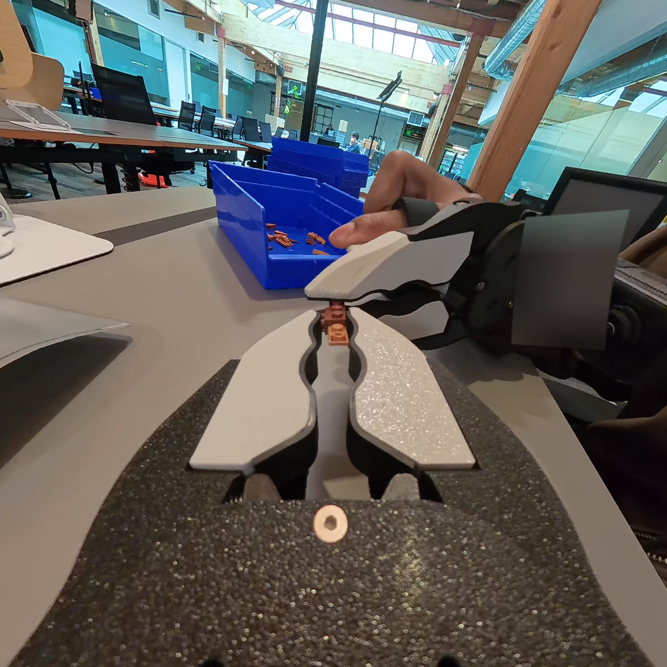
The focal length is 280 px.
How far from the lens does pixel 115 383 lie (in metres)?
0.203

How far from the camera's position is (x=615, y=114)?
310.5cm

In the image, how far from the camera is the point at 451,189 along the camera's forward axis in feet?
0.621

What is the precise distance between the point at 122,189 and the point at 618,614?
3.536m

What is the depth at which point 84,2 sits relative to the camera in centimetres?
373.9

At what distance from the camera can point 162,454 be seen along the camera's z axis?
65 millimetres

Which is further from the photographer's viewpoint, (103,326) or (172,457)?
(103,326)

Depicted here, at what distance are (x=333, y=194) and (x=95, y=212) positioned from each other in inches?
15.64

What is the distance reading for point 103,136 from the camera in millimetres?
1497

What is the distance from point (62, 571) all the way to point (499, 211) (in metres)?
0.266

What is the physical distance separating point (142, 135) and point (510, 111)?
221.2 centimetres

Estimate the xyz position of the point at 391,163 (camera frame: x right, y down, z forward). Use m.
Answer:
(0.039, -0.114, 0.188)

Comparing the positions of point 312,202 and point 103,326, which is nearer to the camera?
point 103,326

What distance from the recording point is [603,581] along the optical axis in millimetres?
167

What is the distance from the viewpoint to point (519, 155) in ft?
4.733

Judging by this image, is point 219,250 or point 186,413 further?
point 219,250

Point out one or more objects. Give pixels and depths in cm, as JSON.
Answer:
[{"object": "grey table", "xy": [173, 288], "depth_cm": 32.0}]

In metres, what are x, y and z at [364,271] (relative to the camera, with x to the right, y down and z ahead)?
(0.015, -0.030, 0.136)
